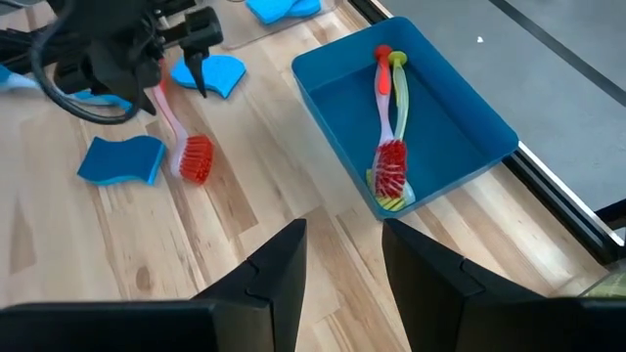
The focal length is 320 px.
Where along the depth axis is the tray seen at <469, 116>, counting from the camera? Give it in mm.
415 mm
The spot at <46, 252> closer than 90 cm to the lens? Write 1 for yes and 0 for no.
1
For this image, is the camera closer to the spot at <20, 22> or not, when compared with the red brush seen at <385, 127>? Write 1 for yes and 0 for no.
0
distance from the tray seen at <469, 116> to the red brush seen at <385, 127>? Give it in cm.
11.6 cm
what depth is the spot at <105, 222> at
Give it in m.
0.417 m
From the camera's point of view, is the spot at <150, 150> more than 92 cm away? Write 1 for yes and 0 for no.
0
